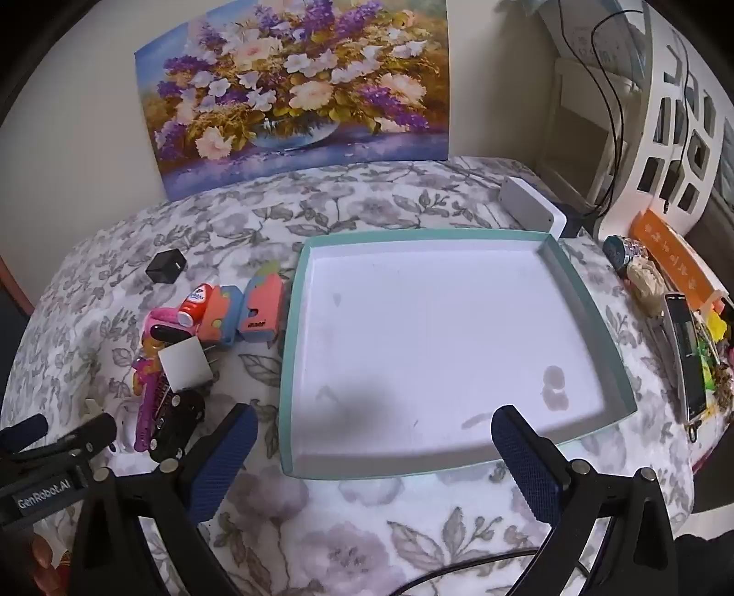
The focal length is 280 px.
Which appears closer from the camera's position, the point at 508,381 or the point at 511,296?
the point at 508,381

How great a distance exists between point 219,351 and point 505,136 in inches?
26.29

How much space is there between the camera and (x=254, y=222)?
1.189 ft

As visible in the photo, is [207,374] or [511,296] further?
[511,296]

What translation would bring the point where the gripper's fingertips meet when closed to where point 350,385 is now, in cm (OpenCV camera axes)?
(-1.8, 1.3, 9.3)

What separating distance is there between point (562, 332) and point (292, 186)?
1.458ft

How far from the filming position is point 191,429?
0.650ft

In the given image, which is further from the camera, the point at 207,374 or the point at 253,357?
the point at 253,357

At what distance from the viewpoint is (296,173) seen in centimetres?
45.2

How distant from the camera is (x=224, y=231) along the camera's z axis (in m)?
0.357

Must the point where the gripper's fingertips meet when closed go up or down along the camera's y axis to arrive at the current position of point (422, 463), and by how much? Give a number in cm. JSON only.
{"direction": "down", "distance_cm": 6.5}

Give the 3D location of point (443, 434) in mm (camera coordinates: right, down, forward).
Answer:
(54, 83, 195)

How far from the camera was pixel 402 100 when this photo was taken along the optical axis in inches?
14.76

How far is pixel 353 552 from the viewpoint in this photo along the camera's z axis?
0.489 ft

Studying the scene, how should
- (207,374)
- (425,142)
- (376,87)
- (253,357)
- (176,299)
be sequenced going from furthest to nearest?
(425,142) > (376,87) > (176,299) > (253,357) > (207,374)

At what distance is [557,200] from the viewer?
15.59 inches

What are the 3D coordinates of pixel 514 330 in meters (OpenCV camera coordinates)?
(0.135, 0.007, 0.243)

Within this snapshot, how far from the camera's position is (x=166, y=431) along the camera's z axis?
17.3 cm

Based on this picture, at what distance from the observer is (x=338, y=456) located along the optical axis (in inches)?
7.48

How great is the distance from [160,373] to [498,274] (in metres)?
0.364

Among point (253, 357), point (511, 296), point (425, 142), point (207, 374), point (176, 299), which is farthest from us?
point (425, 142)

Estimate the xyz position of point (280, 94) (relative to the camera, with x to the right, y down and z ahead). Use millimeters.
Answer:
(-157, -396, 351)

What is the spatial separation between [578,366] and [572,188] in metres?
0.418

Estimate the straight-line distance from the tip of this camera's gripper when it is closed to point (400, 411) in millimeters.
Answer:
87

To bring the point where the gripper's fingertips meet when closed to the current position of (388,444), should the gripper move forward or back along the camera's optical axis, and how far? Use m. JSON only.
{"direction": "forward", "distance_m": 0.065}

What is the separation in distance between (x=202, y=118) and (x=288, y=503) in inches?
23.81

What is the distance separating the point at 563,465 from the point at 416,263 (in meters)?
0.259
